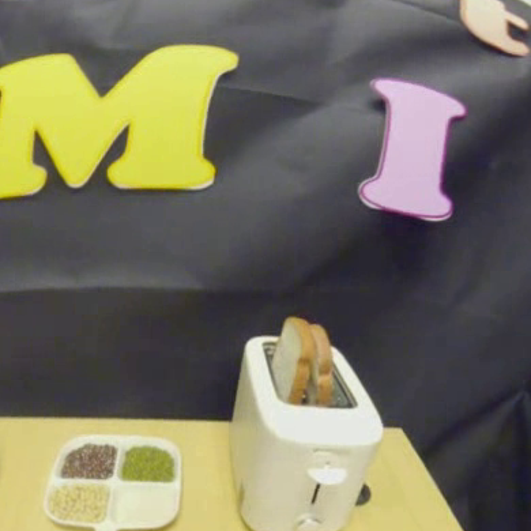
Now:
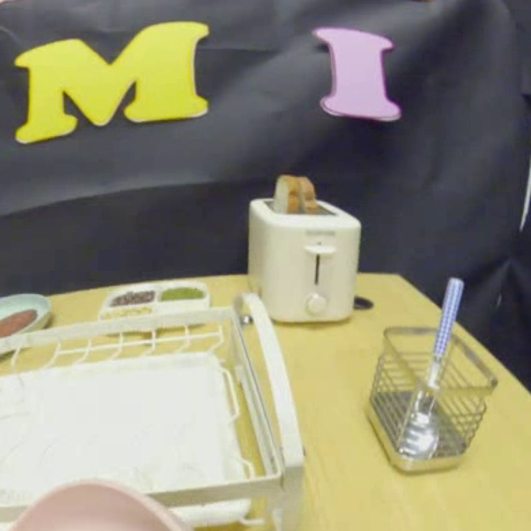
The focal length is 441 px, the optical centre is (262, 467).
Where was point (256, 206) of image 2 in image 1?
[254, 357]
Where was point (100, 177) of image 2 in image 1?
[69, 263]
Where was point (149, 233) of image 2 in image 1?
[119, 347]
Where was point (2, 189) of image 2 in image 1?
out of view
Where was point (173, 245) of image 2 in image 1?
[146, 365]
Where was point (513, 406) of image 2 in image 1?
out of view
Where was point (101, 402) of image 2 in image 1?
out of view
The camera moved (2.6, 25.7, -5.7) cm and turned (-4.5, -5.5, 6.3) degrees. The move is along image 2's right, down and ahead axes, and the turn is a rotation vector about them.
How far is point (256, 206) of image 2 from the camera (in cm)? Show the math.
In image 1: (254, 357)
Lens distortion: too large to triangulate
Depth by eye ≈ 51.8 cm
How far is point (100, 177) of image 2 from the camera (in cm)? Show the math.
In image 1: (69, 263)
Lens distortion: too large to triangulate
Depth by eye ≈ 56.1 cm
